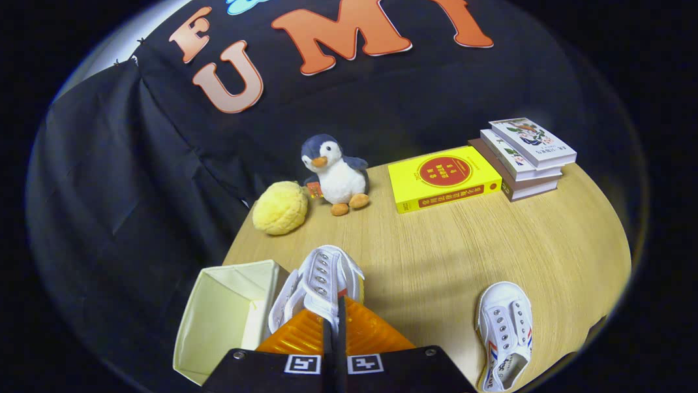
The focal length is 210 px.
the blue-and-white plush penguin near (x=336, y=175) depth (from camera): 0.513 m
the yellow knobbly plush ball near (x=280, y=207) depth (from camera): 0.512 m
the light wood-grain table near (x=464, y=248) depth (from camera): 0.340 m
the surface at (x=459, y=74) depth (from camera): 0.482 m
